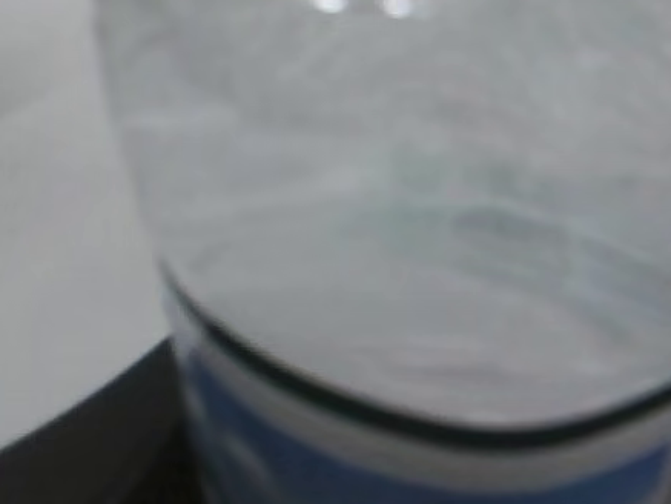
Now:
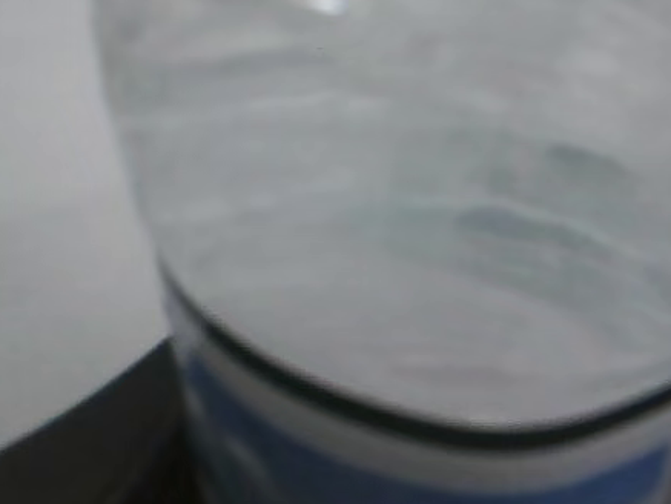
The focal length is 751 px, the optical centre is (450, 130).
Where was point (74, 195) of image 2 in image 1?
out of view
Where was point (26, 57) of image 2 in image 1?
out of view
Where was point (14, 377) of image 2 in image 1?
out of view
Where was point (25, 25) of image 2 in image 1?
out of view
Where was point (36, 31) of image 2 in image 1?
out of view
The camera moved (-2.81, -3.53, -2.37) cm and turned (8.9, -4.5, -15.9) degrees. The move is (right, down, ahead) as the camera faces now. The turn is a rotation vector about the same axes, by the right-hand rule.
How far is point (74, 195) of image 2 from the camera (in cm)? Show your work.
In image 1: out of view, so can't triangulate
Depth by eye ~ 37.5 cm
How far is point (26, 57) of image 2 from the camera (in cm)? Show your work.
In image 1: out of view, so can't triangulate
Depth by eye ~ 46.4 cm
